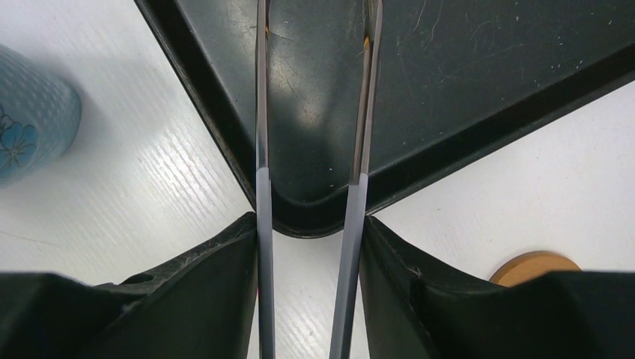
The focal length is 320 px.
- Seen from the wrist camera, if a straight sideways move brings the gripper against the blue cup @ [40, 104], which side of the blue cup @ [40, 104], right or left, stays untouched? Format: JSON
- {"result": "left"}
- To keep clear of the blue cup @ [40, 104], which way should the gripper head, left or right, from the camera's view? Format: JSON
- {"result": "right"}
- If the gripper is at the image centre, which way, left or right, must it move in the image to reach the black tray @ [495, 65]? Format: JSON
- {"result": "right"}
